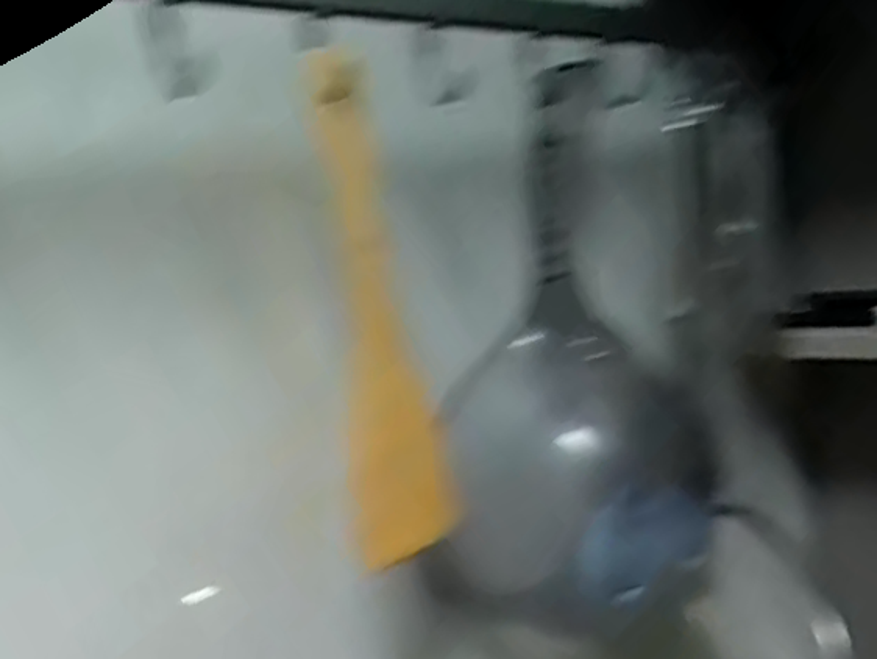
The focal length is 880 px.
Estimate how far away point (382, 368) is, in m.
0.359
